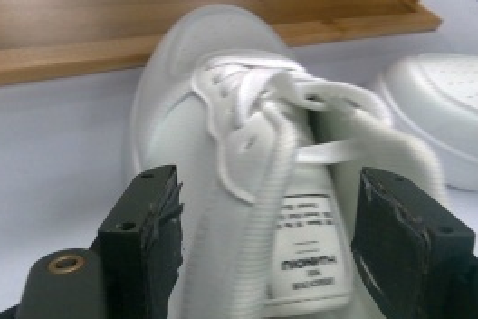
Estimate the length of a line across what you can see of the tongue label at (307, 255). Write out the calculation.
True size ~ 4.4 cm
Edge pixels: (307, 196), (307, 312)
Size in pixels = 312 - 196 = 116 px
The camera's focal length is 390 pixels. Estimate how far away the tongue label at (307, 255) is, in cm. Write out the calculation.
Distance = focal length * true size / size in pixels = 390 * 4.4 / 116 = 14.8 cm
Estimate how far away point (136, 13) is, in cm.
29.7
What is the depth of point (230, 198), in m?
0.107
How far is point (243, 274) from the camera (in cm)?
10.2
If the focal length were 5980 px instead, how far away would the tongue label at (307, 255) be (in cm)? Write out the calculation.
Distance = focal length * true size / size in pixels = 5980 * 4.4 / 116 = 226.8 cm
